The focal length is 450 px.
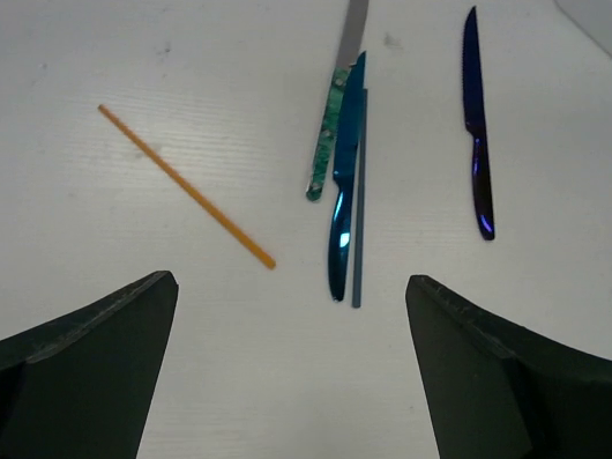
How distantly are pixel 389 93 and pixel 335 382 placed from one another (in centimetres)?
24.9

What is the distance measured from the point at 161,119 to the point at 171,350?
0.182 meters

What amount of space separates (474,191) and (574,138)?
0.117 metres

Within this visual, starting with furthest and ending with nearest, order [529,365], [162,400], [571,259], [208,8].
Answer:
[571,259]
[208,8]
[162,400]
[529,365]

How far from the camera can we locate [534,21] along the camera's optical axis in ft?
1.378

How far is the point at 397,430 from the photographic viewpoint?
36.9 centimetres

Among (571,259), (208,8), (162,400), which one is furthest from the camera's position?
(571,259)

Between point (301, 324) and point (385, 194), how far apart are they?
0.422ft

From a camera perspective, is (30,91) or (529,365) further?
(30,91)

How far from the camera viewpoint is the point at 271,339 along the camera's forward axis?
0.360 metres

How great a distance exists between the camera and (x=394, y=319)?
1.234 ft

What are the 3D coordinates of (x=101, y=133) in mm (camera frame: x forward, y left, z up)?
(354, 161, 75)

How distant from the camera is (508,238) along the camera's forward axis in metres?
0.397

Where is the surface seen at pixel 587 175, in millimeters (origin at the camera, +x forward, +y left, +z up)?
(415, -262, 50)

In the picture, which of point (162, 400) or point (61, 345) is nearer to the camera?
point (61, 345)

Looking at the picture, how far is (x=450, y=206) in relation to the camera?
0.392 m

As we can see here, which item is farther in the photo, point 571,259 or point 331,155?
point 571,259

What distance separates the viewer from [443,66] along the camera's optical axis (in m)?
0.402

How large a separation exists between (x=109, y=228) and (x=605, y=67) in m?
0.473

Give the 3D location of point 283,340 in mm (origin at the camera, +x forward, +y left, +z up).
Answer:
(361, 18, -89)

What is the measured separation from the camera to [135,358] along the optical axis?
11.8 centimetres

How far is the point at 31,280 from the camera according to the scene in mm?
337

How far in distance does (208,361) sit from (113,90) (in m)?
0.226
